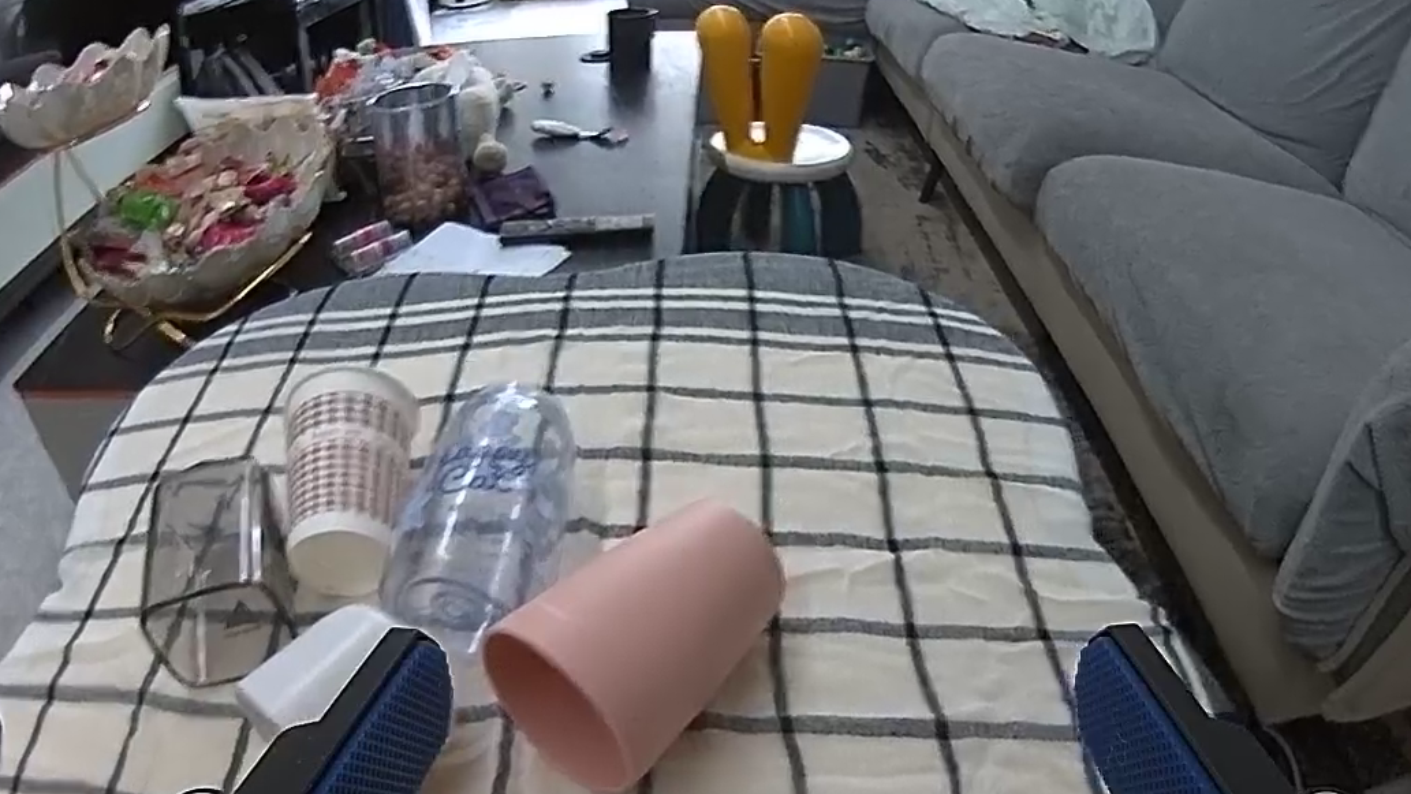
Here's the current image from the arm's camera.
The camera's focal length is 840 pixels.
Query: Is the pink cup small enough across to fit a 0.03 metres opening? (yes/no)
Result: no
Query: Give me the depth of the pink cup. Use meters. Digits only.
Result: 0.263
